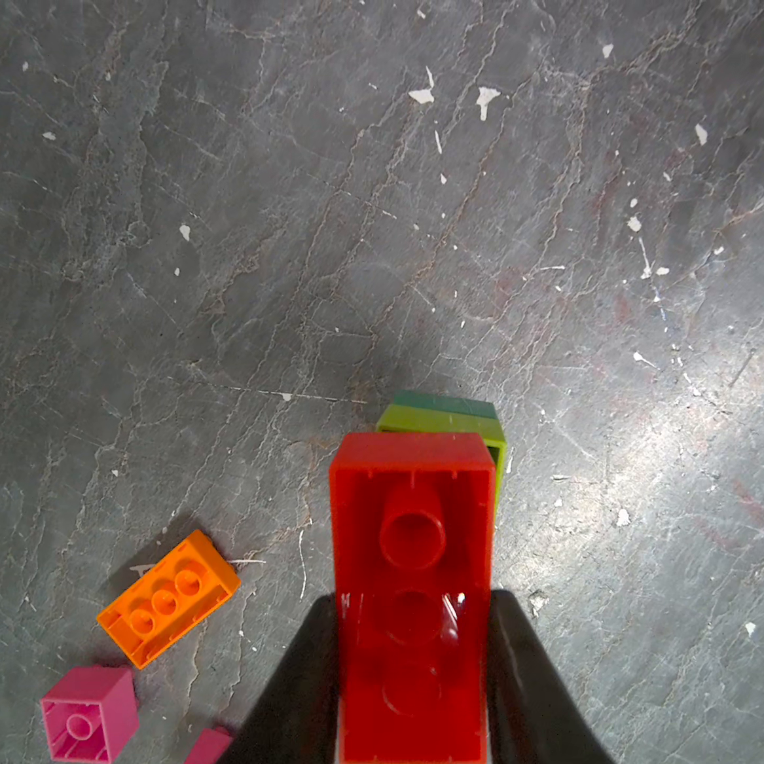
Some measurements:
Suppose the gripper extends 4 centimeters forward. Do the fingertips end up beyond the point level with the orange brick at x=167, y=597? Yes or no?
no
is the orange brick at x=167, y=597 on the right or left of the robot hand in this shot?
left
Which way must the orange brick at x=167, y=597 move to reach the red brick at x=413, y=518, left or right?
right
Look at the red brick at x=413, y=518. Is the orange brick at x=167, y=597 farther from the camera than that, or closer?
farther
